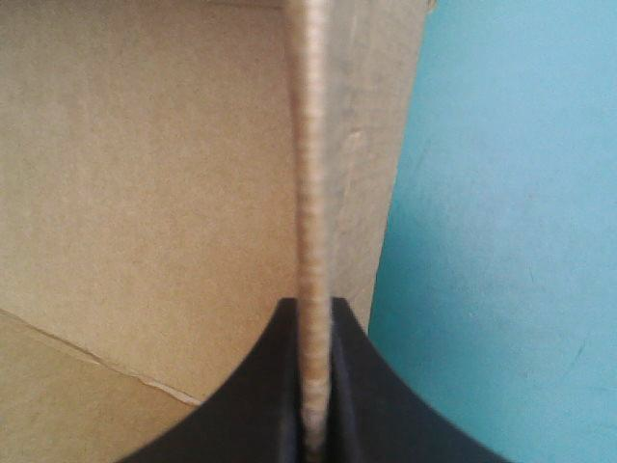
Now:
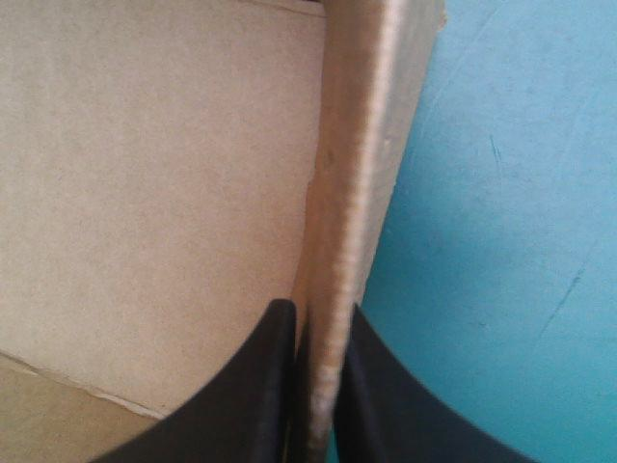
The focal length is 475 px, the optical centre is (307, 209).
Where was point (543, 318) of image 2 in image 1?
[560, 378]
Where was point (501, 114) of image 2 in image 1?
[534, 259]
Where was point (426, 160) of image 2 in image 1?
[492, 279]
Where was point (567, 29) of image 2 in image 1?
[567, 221]
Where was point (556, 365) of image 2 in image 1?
[569, 408]
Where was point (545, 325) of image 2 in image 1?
[561, 383]
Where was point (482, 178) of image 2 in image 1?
[524, 293]
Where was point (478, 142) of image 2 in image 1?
[521, 273]
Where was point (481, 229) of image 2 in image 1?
[523, 321]
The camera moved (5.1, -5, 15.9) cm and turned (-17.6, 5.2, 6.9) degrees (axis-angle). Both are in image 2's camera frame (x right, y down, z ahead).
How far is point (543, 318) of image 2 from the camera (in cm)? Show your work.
In image 1: (560, 378)
Lens distortion: small
Corrected for the turn = (560, 378) rotated by (17.6, -5.2, -6.9) degrees = (505, 196)
Disparity in y = 196 - 318 = -122 px
Pixels from centre = 196 - 209 = -13 px
Depth = (focal length · move down - pixels from centre · move ahead) / disparity = (475 · (-5) - (-13) · 15.9) / (-122) = (-2375 - (-206.7)) / (-122) = -2168.3 / (-122) = 17.8 cm
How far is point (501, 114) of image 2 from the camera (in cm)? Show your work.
In image 1: (534, 259)
Lens distortion: small
Corrected for the turn = (534, 259) rotated by (17.6, -5.2, -6.9) degrees = (483, 88)
Disparity in y = 88 - 114 = -26 px
Pixels from centre = 88 - 209 = -121 px
Depth = (focal length · move down - pixels from centre · move ahead) / disparity = (475 · (-5) - (-121) · 15.9) / (-26) = (-2375 - (-1923.9)) / (-26) = -451.1 / (-26) = 17.4 cm
